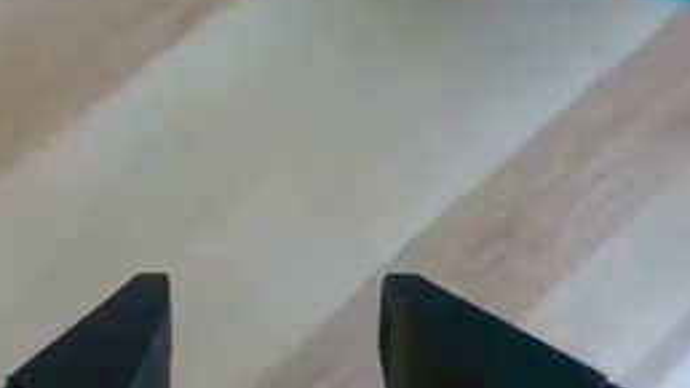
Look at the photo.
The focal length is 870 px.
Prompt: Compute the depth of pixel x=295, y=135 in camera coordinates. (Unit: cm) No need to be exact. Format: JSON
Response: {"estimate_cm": 23}

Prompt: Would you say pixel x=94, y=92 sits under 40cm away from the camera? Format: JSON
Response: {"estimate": true}

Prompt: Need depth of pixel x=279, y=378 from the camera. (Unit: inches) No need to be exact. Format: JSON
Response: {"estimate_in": 10}

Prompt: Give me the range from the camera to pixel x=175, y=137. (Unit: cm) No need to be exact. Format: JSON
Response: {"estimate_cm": 22}

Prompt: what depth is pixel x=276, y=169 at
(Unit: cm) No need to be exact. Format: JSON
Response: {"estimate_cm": 23}

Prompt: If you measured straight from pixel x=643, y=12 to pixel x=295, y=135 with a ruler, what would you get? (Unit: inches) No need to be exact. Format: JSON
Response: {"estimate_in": 5}

